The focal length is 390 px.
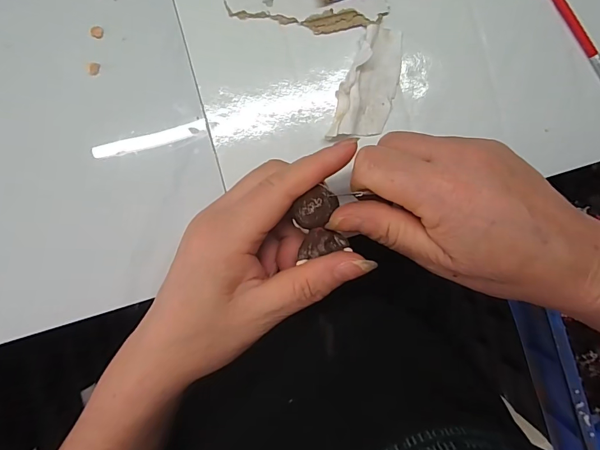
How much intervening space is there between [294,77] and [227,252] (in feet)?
0.43

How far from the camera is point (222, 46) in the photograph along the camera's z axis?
0.809 ft

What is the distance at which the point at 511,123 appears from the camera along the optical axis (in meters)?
0.26

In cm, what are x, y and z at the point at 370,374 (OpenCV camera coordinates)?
(5.5, 11.0, 30.7)

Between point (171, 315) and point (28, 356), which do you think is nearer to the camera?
point (171, 315)

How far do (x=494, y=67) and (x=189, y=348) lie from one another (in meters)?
0.26

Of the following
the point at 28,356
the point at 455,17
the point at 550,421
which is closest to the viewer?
the point at 455,17

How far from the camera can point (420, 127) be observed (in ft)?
0.84

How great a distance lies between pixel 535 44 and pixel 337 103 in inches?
5.98

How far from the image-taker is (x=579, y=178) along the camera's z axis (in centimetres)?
60.9

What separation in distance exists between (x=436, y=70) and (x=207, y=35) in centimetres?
15.6

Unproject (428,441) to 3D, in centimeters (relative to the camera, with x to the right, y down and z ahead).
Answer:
(6.8, 11.1, 21.5)

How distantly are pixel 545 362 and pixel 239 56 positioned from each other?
706 mm

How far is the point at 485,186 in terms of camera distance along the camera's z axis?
0.17m

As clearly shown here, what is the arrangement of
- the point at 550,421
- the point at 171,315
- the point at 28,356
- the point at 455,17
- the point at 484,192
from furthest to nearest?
1. the point at 550,421
2. the point at 28,356
3. the point at 455,17
4. the point at 171,315
5. the point at 484,192

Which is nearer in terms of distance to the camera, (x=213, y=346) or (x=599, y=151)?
(x=213, y=346)

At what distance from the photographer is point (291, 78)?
251mm

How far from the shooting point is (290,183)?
7.42 inches

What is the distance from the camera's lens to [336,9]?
24.3cm

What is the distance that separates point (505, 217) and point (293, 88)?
0.505ft

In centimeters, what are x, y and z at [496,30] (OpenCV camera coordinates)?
(14.0, -13.8, 25.1)

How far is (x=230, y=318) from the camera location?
198 millimetres

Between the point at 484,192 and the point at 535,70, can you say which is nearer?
the point at 484,192
